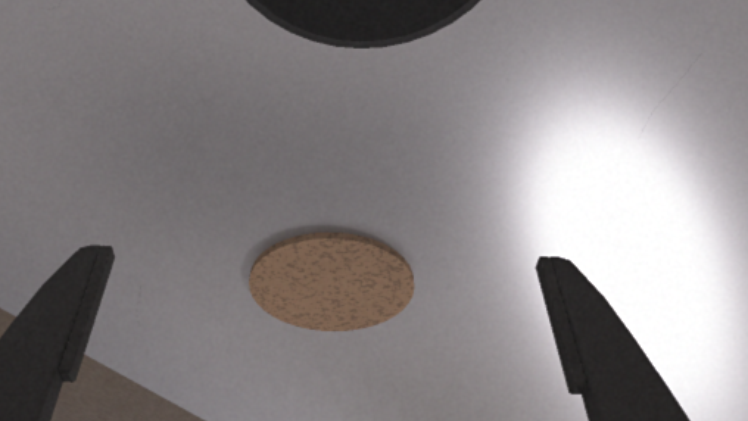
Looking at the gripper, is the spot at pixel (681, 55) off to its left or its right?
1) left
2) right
2)

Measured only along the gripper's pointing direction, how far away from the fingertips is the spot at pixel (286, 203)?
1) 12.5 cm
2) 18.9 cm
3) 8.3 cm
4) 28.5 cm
1)

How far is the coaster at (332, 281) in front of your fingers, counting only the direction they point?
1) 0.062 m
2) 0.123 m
2)

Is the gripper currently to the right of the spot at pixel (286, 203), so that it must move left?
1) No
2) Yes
2)

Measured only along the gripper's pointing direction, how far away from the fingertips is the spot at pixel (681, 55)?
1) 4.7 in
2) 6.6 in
1)

